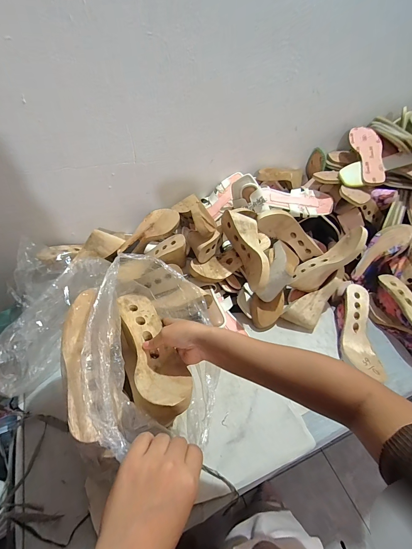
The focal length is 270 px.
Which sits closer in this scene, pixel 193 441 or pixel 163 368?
pixel 193 441

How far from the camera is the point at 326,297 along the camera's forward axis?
71.2 centimetres

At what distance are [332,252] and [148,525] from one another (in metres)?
0.692

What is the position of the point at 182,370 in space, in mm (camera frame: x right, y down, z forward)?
(-34, 144, 401)

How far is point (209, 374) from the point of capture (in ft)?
1.235

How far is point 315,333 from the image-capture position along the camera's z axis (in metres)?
0.696

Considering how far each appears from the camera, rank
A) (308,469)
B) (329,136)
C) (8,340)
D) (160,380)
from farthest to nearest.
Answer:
(308,469), (329,136), (8,340), (160,380)

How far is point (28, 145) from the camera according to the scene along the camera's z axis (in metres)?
0.582

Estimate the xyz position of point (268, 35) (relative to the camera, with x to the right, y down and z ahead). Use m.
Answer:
(0.142, -0.537, 0.603)

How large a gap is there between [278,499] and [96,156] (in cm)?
129.9

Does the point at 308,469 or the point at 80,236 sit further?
the point at 308,469

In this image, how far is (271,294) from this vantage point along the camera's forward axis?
65.7 cm

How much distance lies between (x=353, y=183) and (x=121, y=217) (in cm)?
67.7

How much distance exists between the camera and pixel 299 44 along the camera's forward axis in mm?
646

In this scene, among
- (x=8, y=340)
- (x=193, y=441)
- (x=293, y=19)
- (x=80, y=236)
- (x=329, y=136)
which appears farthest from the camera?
(x=329, y=136)

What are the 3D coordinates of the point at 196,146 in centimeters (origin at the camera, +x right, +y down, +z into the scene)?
(-2.6, -34.3, 72.0)

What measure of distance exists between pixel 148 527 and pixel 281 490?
1.084m

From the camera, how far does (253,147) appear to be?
79.1 centimetres

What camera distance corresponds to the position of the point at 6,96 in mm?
508

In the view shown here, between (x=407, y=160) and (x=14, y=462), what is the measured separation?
1.174m

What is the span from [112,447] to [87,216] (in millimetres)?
635

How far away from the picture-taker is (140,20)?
505 millimetres
